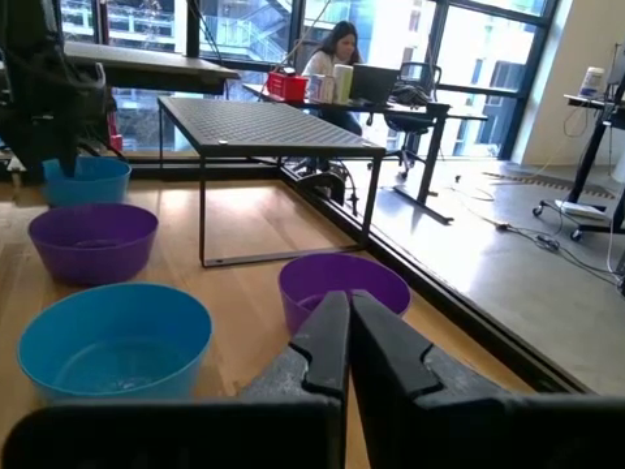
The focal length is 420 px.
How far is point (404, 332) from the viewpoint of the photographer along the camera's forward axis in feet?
0.262

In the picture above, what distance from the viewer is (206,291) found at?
422mm

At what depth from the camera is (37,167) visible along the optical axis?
488 mm

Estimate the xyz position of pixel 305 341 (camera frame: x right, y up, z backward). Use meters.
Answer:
(-0.001, -0.019, -0.075)

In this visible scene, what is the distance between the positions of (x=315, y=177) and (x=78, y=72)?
0.382 metres

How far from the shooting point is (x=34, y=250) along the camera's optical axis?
0.448 metres

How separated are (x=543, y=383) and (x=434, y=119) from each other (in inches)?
111.05

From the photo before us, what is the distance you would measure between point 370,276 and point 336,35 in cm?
306.6

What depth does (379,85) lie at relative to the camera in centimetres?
274.0

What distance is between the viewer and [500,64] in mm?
4384

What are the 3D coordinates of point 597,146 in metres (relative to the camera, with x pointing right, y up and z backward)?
(2.175, 0.672, -3.224)

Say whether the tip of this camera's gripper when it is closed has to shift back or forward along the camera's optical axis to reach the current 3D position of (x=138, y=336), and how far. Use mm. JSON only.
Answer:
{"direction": "forward", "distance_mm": 222}

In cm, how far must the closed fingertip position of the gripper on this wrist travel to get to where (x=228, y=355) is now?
25.6

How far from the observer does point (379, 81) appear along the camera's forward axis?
2727 millimetres

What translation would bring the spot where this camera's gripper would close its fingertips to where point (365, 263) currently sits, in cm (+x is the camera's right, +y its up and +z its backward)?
(4.2, -1.0, -31.4)

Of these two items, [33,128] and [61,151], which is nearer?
[33,128]

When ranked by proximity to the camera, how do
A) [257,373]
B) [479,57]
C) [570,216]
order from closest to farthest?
[257,373]
[570,216]
[479,57]

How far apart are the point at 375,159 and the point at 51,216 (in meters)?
0.360

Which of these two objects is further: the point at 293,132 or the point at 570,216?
the point at 570,216

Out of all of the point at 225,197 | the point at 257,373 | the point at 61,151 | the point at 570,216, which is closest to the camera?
the point at 257,373

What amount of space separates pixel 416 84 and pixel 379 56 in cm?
44.3

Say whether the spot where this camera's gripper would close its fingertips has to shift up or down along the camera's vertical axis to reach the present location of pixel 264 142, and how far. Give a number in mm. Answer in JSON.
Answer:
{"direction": "up", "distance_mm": 115}

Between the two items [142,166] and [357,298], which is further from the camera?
[142,166]

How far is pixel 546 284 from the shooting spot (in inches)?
92.89

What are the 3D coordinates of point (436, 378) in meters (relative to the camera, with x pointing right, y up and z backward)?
(0.019, -0.022, -0.063)

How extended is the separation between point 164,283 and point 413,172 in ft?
11.733

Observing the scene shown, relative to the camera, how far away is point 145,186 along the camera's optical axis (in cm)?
66.9
